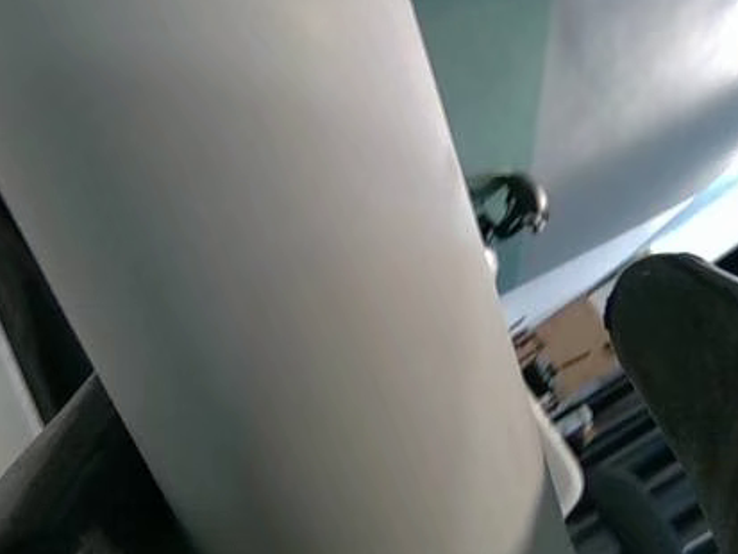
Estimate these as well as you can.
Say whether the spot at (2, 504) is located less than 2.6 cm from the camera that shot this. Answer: No
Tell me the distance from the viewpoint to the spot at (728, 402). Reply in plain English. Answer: Somewhere near 7.6 cm.
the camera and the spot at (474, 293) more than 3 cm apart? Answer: Yes
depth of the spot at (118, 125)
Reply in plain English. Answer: Roughly 5.4 cm.
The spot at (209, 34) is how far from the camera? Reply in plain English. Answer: About 5.3 cm from the camera.
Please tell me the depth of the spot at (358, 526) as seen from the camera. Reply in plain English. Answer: The camera is 6.2 cm from the spot at (358, 526).
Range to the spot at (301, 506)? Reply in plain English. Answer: The depth is 6.2 cm.
